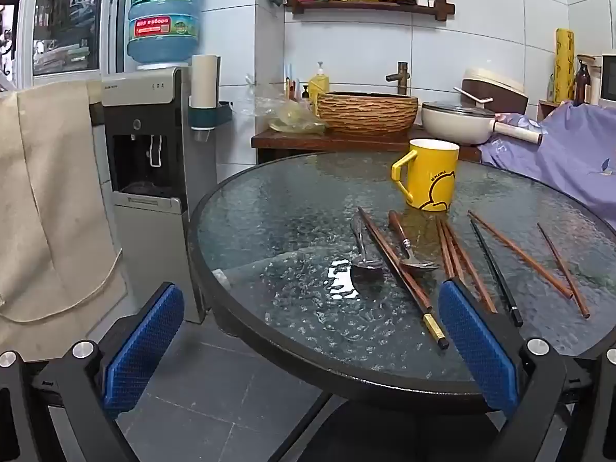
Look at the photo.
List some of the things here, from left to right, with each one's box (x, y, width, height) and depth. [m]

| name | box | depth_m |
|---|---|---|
| water dispenser | [103, 65, 114, 257] | 0.969 |
| yellow soap bottle | [308, 61, 22, 54] | 1.371 |
| metal spoon | [351, 213, 32, 57] | 0.360 |
| wooden chopstick | [358, 207, 92, 143] | 0.293 |
| yellow mug | [391, 139, 68, 73] | 0.481 |
| white cooking pot | [422, 102, 121, 43] | 0.971 |

